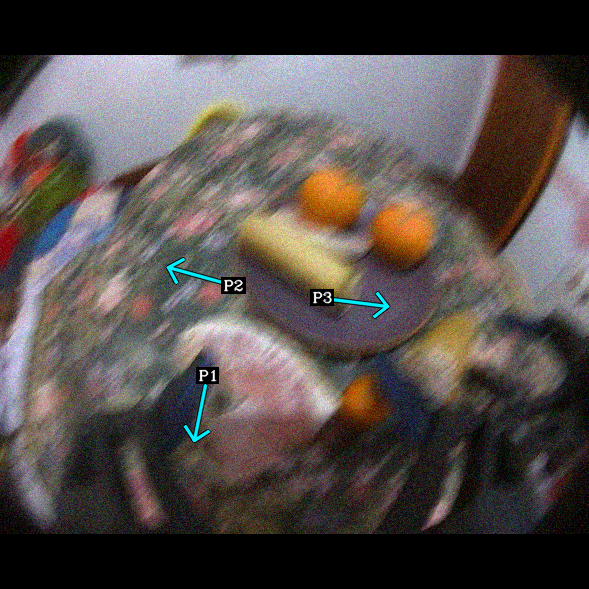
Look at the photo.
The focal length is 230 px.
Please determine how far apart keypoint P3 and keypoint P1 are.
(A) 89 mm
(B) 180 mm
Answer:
(B) 180 mm
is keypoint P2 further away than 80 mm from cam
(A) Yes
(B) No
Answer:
(A) Yes
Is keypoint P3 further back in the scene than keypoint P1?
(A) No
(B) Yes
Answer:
(B) Yes
